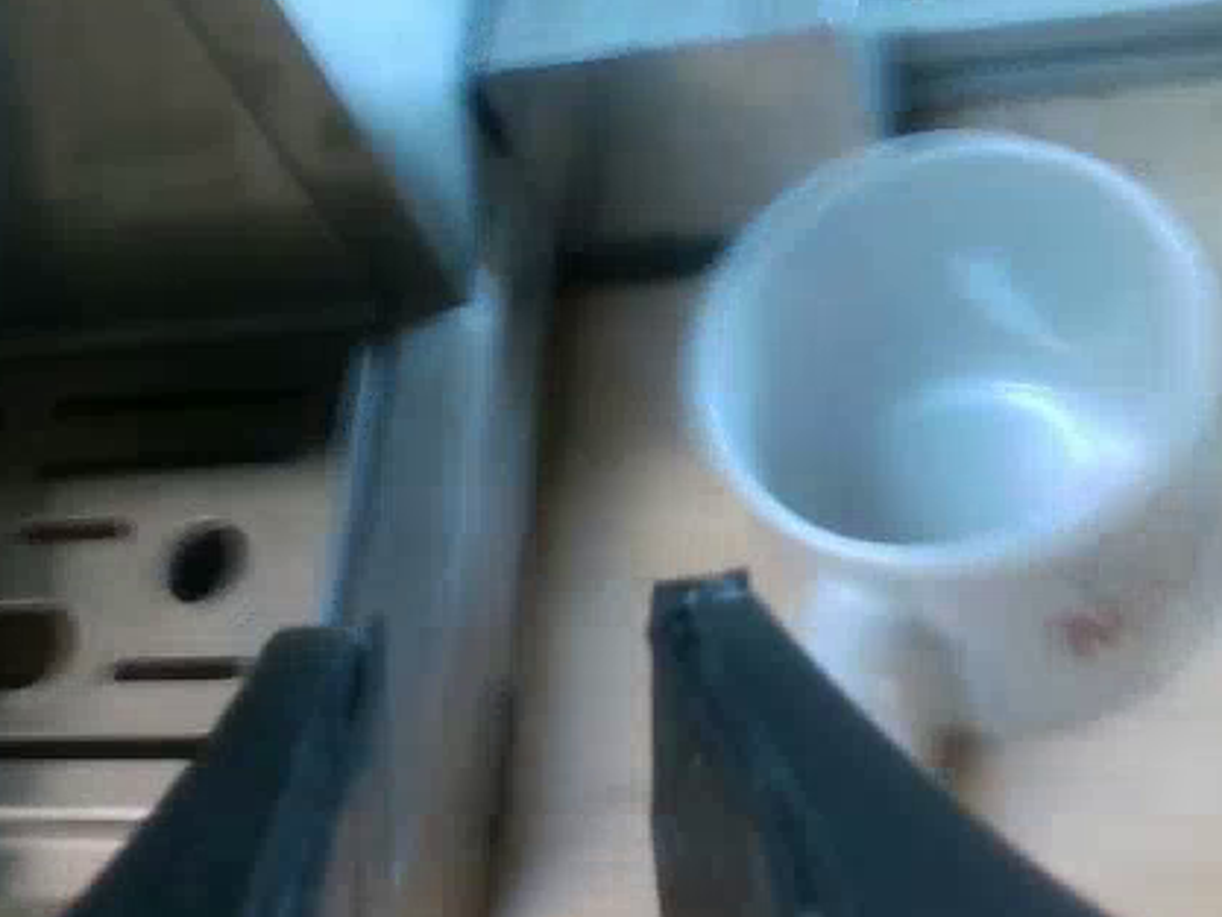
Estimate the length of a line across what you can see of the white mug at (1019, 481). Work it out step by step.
Real size ≈ 11.6 cm
Opposite edges: (859, 156), (1125, 695)
Size in the image = √((1125 - 859)² + (695 - 156)²) = 601 px
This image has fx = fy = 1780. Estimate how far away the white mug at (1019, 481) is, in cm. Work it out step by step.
Depth = focal length × real size / size in the image = 1780 × 11.6 / 601 = 34.4 cm
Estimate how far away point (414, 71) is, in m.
0.360
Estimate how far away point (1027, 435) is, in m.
0.360
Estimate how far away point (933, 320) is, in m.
0.343
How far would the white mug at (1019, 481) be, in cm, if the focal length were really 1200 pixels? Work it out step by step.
Depth = focal length × real size / size in the image = 1200 × 11.6 / 601 = 23.2 cm
